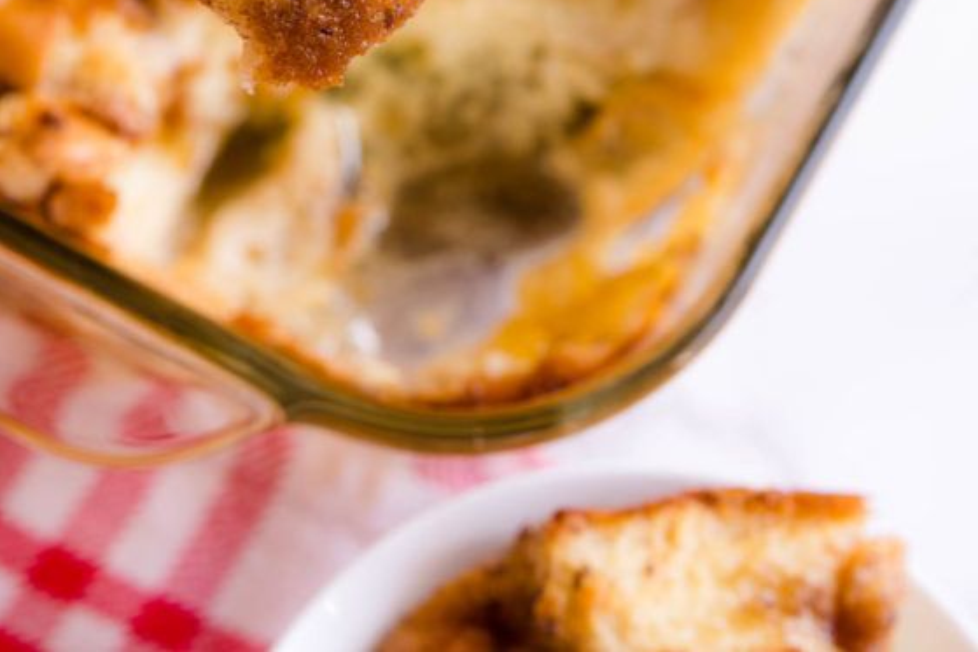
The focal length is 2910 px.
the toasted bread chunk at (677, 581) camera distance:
15 inches
